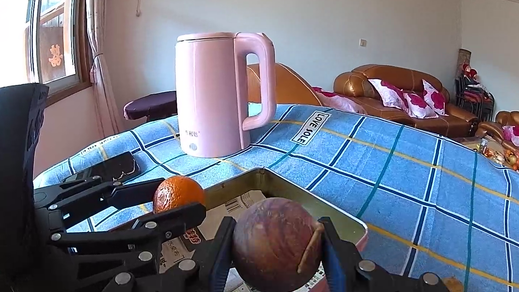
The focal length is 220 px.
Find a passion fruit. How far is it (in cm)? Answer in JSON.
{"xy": [276, 245], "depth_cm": 8.8}
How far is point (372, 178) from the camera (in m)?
0.299
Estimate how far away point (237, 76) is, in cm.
34.1
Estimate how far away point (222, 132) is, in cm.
36.9
